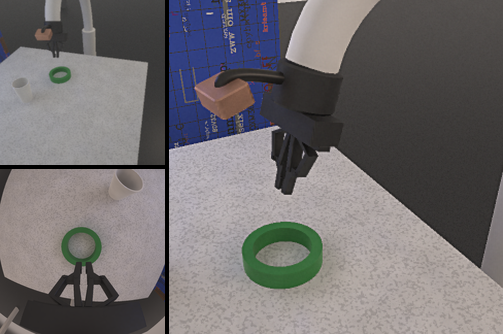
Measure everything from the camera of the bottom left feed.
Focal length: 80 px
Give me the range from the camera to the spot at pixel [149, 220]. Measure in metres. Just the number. 0.198
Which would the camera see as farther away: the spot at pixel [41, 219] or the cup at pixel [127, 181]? spot at pixel [41, 219]
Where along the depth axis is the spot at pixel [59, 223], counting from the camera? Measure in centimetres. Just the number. 21.4
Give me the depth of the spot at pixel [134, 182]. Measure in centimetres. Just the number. 11.7
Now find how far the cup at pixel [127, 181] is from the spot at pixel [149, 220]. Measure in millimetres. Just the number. 149
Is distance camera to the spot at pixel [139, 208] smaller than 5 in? Nope.
